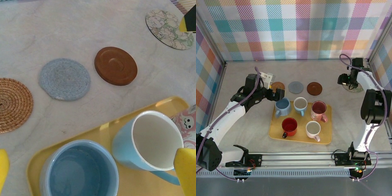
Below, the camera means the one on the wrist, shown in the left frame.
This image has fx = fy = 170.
Question: How far must the arm move sideways so the gripper is aligned with the dark blue cup near (80, 171)? No need to be exact.
Answer: left 16 mm

Question: How far must the arm move sideways so the gripper is aligned with the light blue cup near (151, 141)? No need to be exact.
Answer: right 106 mm

Question: Along the approach axis only, how far from the fingertips to the dark blue cup near (80, 171)? No need to be exact.
Answer: 122 mm

Question: Compute the distance along the gripper's forward axis from the finger tips to the light blue cup near (151, 141). No need to be exact.
Answer: 154 mm

